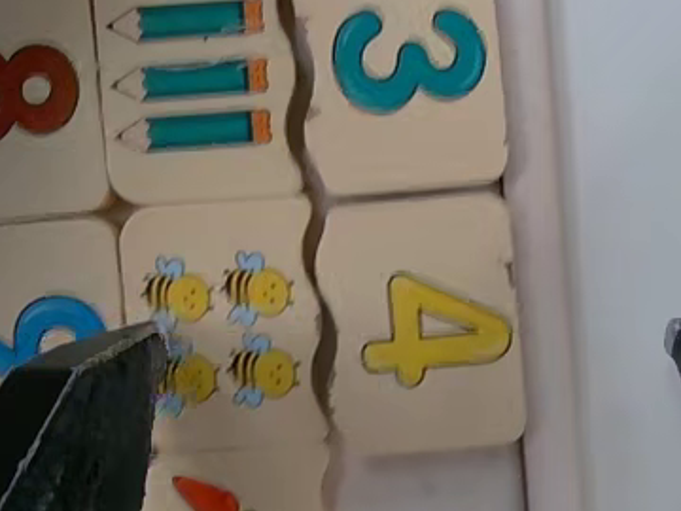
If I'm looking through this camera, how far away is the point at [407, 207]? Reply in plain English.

About 104 mm from the camera.

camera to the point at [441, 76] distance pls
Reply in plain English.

Somewhere near 104 mm.

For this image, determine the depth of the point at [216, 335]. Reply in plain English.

105 mm.

